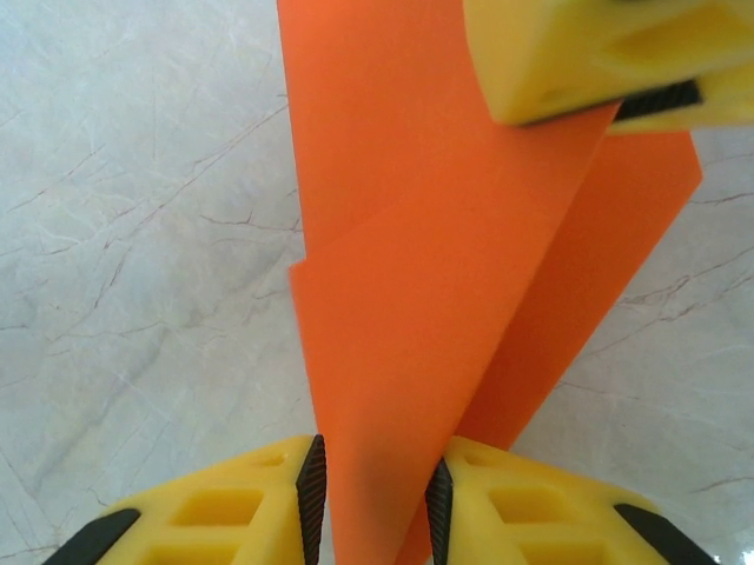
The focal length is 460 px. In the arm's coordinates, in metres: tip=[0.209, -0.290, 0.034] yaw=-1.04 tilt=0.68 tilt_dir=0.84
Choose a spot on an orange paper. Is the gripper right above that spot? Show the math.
Orange paper: at (394, 365)
Going straight down, the gripper lands at: (374, 458)
Offset right in the picture ≈ 0.005 m
Offset up in the picture ≈ 0.019 m
Picture right, in the arm's axes = (cos(yaw), sin(yaw)) = (cos(-1.04), sin(-1.04)) = (0.506, -0.862)
Picture up, in the arm's axes = (-sin(yaw), cos(yaw)) = (0.862, 0.506)
Move = offset right · picture right + offset up · picture up = 0.005 · (0.506, -0.862) + 0.019 · (0.862, 0.506) = (0.019, 0.005) m
Goal = tip + move = (0.209, -0.290) + (0.019, 0.005) = (0.228, -0.285) m
Distance to move = √(0.019² + 0.005²) = 0.01965 m
Lined up (within 0.02 m)? 0.01965 < 0.02, so yes
